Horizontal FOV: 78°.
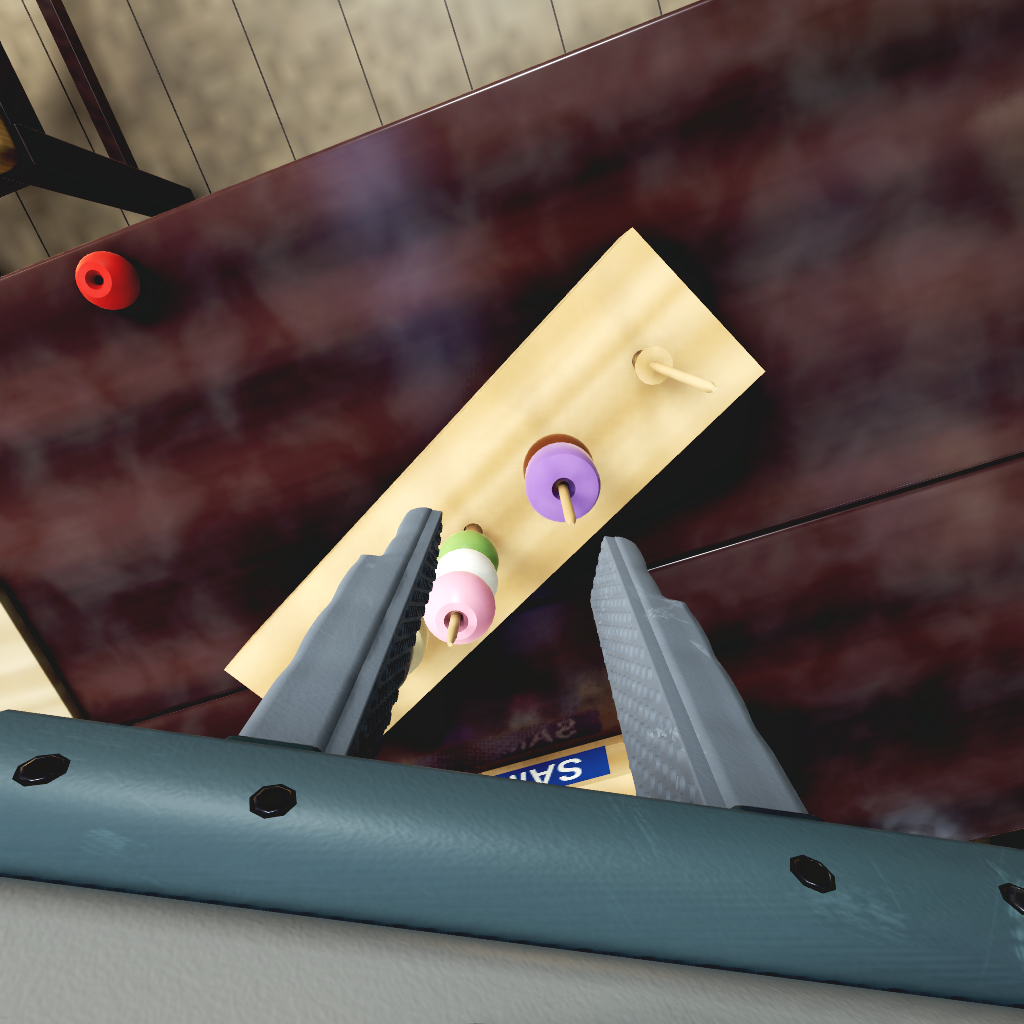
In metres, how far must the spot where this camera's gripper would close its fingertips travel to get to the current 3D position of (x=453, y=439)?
0.15

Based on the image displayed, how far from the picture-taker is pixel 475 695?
0.43m

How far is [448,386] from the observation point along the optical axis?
14.65 inches

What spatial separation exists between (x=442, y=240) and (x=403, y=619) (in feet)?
0.90

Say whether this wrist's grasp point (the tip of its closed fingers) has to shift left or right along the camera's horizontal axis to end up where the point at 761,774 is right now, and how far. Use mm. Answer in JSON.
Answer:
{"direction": "right", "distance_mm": 38}

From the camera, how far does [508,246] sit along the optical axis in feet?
1.15

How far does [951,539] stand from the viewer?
15.62 inches

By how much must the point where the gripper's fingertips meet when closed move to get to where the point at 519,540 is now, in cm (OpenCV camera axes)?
(0.2, 0.1, 15.0)

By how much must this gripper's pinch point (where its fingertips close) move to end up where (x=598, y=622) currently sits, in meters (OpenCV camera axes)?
(0.024, 0.019, -0.016)

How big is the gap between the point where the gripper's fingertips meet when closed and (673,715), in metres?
0.10

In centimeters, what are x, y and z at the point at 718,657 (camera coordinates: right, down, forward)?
(13.8, 9.7, 42.4)

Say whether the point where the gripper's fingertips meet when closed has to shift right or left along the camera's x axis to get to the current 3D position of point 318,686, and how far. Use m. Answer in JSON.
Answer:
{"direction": "left", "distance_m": 0.034}

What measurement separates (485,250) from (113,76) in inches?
40.04

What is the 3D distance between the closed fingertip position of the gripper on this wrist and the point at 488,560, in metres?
0.08

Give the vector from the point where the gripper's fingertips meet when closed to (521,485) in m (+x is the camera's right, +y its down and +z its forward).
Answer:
(0.003, -0.029, 0.141)

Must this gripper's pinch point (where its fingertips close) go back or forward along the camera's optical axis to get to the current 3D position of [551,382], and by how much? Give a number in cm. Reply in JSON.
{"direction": "forward", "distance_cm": 12.4}

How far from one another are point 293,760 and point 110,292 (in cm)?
35.5

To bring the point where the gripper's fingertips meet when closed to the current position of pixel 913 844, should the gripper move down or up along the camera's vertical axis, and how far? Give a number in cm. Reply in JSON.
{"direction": "down", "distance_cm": 2.5}

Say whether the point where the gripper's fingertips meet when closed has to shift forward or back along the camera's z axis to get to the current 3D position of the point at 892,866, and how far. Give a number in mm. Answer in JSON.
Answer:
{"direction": "back", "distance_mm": 136}

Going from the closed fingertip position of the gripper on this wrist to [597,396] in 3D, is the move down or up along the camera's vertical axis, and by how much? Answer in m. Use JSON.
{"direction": "up", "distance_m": 0.075}
